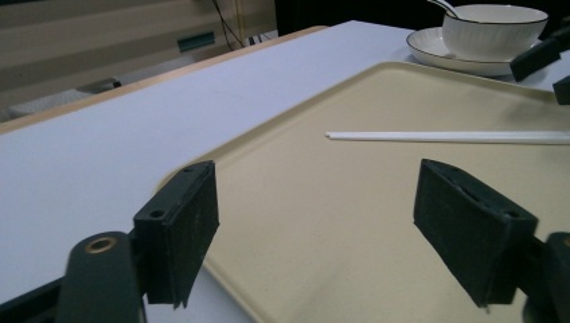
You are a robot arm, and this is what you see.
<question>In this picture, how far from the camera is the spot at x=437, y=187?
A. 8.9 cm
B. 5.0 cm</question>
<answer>A.</answer>
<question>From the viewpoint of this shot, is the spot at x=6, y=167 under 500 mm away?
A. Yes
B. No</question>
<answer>A.</answer>
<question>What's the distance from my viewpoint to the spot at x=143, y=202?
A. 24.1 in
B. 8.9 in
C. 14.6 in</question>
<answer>B.</answer>
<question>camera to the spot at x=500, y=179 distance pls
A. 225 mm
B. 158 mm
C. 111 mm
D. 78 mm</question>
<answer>A.</answer>
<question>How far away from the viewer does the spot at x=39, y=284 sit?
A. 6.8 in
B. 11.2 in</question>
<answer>A.</answer>
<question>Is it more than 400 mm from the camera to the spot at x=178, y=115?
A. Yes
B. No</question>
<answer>B.</answer>
